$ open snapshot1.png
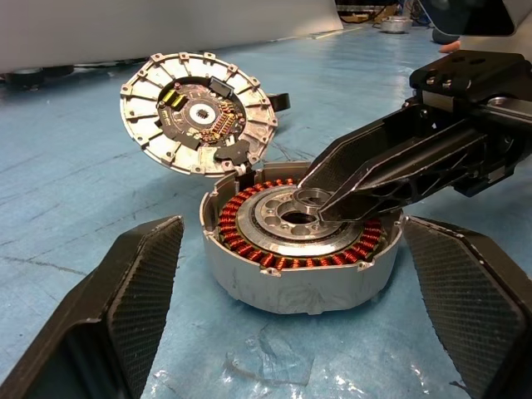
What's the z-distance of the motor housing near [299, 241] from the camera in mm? 140
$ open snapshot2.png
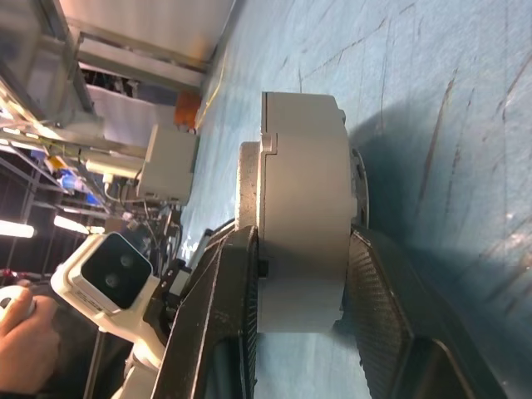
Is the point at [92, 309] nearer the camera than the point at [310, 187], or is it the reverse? point at [310, 187]
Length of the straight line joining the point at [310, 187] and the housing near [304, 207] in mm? 6
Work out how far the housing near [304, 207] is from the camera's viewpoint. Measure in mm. 89
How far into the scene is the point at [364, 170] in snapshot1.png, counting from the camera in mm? 138
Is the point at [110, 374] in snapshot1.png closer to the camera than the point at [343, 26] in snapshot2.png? yes
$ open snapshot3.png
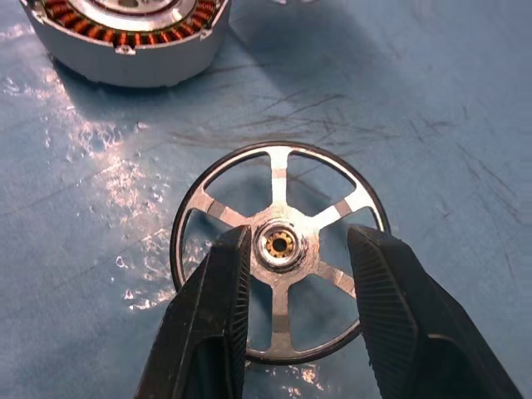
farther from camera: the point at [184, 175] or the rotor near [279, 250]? point at [184, 175]
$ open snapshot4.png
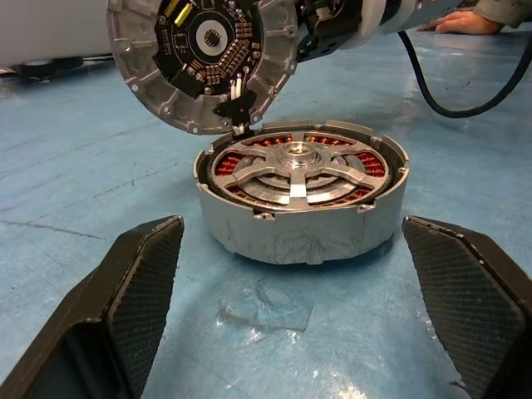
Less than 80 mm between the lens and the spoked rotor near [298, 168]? no
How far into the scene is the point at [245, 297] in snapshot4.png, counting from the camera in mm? 124
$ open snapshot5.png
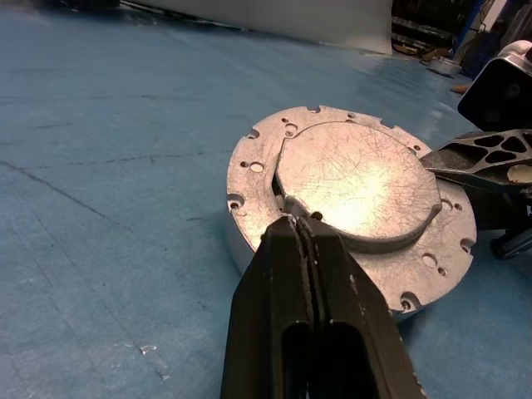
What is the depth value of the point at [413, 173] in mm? 130
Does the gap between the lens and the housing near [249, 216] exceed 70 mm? yes
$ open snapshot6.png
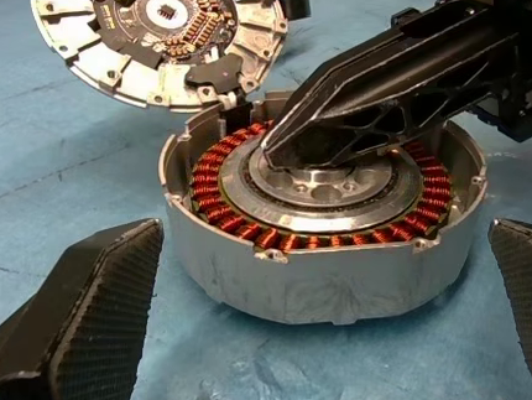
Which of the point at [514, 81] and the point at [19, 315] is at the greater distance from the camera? point at [514, 81]
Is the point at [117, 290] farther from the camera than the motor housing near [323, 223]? no
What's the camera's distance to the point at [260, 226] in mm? 128
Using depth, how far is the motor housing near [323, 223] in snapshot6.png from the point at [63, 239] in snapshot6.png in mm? 90
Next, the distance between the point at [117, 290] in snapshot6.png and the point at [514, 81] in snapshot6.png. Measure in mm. 119
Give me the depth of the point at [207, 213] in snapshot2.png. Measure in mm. 564
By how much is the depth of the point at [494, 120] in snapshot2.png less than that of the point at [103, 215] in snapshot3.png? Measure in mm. 54
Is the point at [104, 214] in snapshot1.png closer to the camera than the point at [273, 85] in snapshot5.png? yes
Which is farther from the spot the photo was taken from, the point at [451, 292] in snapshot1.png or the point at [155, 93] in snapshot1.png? point at [155, 93] in snapshot1.png
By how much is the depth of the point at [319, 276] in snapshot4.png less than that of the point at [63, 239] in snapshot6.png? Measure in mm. 34
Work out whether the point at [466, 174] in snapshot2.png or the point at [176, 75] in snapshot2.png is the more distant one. point at [176, 75] in snapshot2.png
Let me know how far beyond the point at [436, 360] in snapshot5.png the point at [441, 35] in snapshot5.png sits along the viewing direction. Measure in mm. 953
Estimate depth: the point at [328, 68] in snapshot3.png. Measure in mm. 197
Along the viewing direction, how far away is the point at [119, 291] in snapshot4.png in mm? 65
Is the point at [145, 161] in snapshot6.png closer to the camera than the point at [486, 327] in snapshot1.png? no
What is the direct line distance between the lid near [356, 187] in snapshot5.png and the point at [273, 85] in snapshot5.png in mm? 280
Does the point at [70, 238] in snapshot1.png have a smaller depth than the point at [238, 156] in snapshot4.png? no
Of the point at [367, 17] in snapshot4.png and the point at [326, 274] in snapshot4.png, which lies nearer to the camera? point at [326, 274] in snapshot4.png
